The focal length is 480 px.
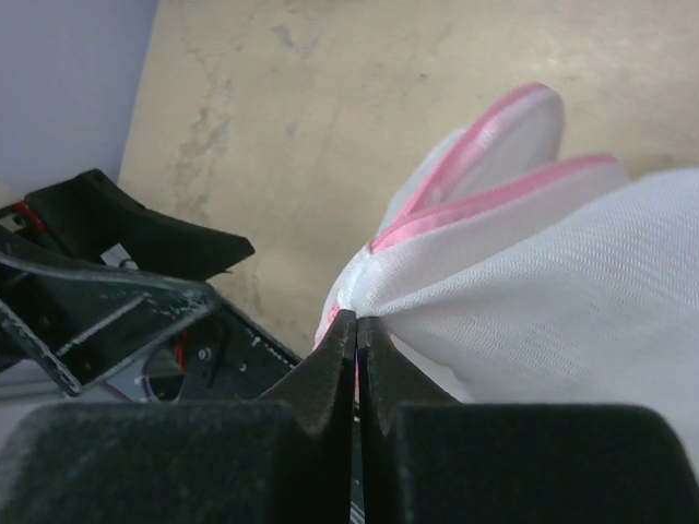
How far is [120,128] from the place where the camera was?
689mm

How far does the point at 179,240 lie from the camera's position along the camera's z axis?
1.023 feet

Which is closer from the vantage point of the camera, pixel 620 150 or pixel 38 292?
pixel 38 292

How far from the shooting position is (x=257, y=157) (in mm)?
463

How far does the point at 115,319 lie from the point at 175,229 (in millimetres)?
91

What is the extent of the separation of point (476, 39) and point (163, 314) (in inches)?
10.19

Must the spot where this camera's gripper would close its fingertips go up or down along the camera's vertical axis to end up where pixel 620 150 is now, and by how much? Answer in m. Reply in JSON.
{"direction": "up", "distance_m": 0.078}

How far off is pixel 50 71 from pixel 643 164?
2.207ft

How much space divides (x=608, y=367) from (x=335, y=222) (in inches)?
10.45

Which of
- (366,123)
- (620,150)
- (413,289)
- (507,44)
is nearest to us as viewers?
(413,289)

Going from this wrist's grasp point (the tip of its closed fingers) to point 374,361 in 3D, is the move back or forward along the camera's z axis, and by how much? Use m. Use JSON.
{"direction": "back", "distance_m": 0.051}

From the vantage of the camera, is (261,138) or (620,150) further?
(261,138)

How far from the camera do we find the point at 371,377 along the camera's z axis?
0.09 meters

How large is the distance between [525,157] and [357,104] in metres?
0.23

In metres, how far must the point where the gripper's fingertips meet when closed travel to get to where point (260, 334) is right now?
0.31

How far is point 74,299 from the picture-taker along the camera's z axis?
0.752 feet

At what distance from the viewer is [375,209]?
0.36 metres

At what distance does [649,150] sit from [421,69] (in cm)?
16.5

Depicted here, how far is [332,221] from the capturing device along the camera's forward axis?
1.283ft

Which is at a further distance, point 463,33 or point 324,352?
point 463,33

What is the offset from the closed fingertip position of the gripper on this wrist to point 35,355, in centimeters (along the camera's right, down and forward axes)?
(-15.0, 2.6, 7.5)

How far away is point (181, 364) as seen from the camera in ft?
1.67

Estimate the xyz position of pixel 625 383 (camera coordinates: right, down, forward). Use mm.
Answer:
(91, 40, 152)

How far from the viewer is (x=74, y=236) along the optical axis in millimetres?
286

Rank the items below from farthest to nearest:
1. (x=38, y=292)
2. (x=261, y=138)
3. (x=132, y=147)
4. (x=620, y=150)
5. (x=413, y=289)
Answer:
(x=132, y=147)
(x=261, y=138)
(x=620, y=150)
(x=38, y=292)
(x=413, y=289)

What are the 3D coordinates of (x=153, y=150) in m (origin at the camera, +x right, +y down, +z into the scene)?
(-0.249, -0.142, 0.611)

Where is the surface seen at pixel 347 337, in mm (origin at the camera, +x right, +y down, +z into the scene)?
(0, 18, 115)
